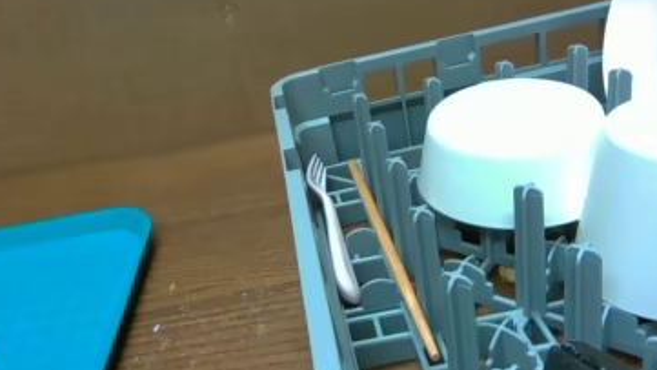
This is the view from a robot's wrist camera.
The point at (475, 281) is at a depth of 36.4 centimeters.
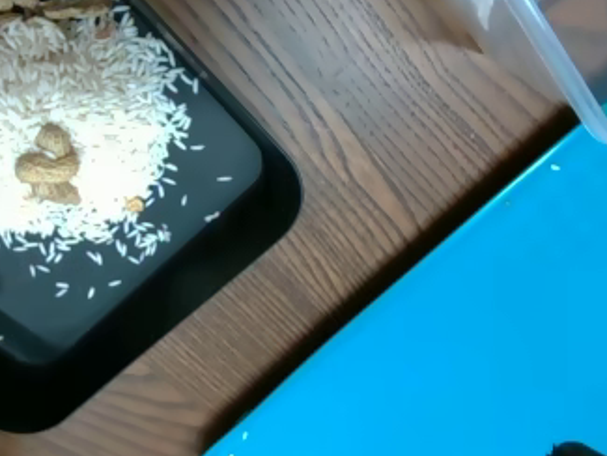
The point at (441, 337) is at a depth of 35.3 centimeters.
